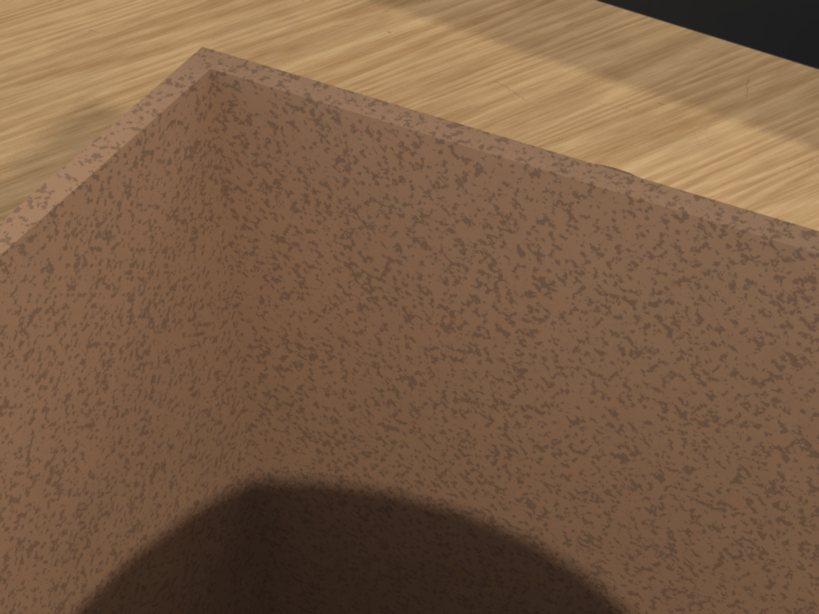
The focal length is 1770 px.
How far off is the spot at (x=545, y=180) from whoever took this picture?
Maybe 36cm.

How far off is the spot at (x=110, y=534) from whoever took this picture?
Maybe 41cm.

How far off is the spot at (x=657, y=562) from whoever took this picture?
Maybe 41cm.

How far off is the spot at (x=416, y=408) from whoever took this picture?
Maybe 42cm.

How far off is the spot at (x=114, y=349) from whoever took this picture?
Maybe 39cm.

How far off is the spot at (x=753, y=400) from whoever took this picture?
Maybe 37cm.

